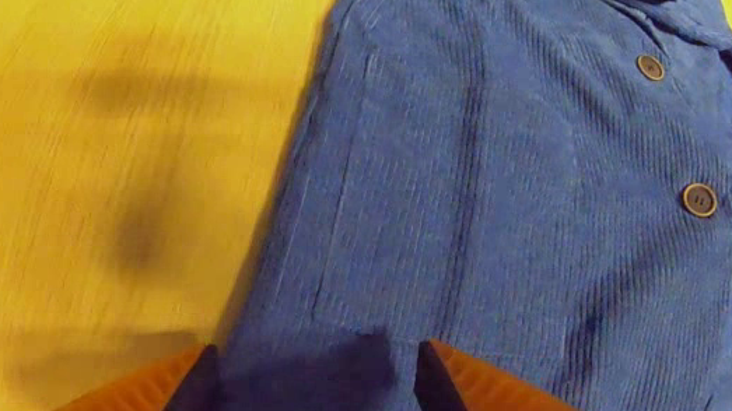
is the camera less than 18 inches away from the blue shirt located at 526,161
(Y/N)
Y
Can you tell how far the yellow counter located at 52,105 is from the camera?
182 millimetres
